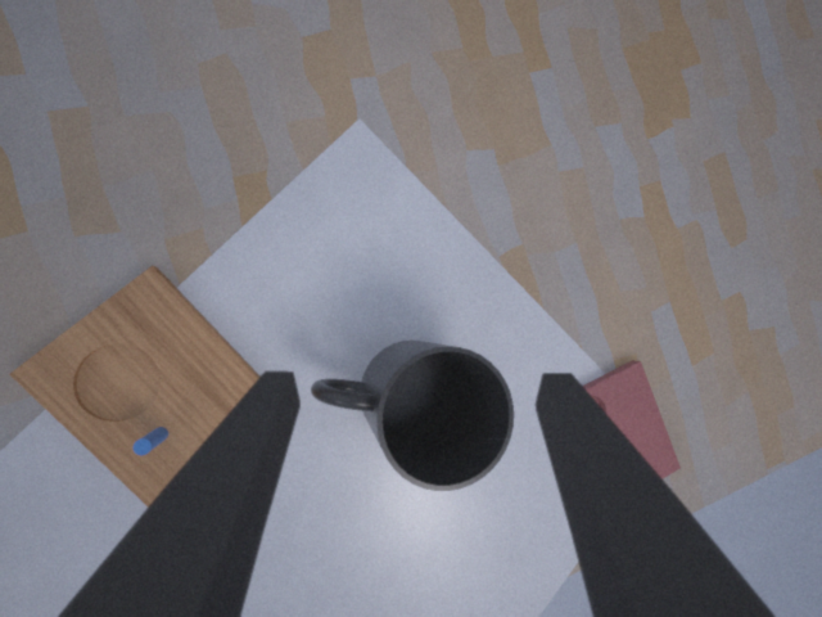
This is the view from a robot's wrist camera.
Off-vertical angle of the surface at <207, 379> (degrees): 90
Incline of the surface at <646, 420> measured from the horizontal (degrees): 0
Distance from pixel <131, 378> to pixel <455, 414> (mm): 229
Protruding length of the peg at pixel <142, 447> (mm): 30
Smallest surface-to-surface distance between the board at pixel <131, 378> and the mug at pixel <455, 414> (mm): 37
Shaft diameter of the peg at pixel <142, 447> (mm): 10
